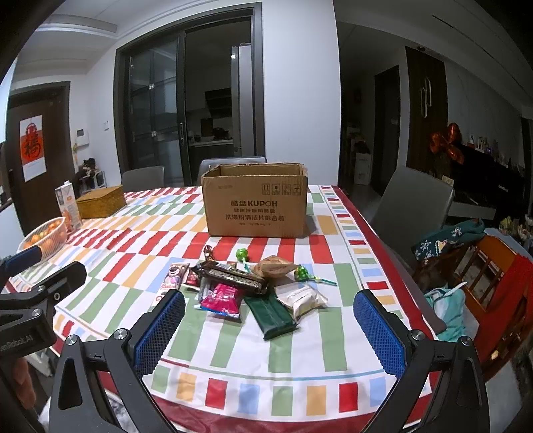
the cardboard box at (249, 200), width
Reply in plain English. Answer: Roughly 9.0 inches.
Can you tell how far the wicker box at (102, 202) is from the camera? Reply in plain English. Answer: Roughly 24.7 inches.
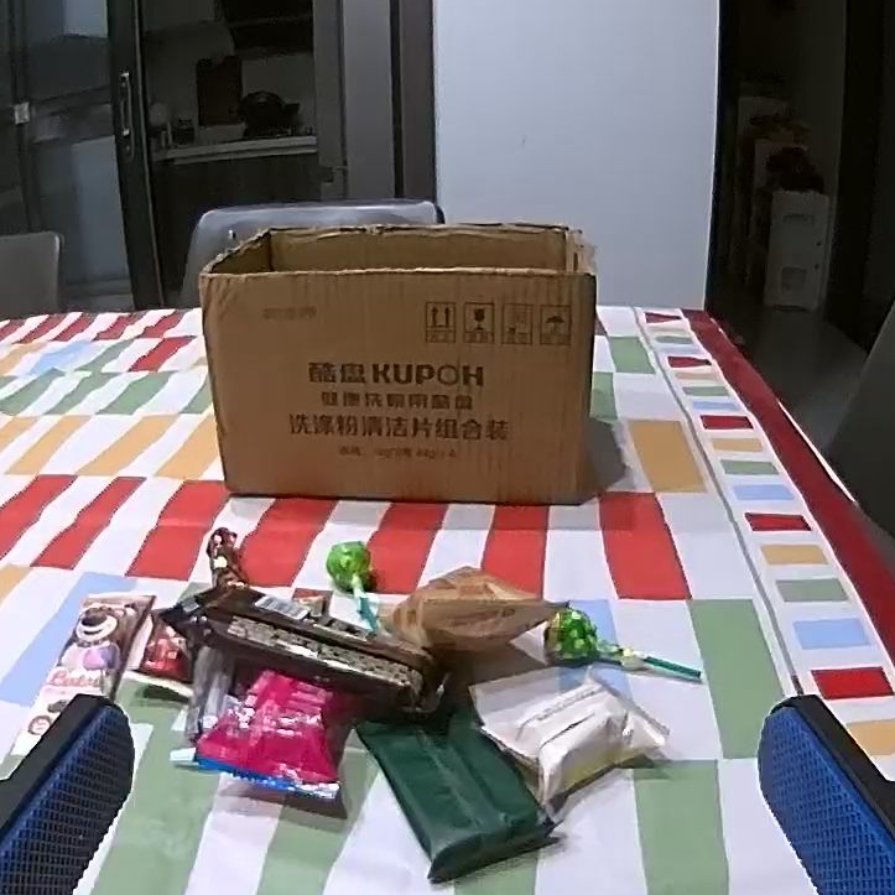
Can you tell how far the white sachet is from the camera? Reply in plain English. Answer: Roughly 11.0 inches.
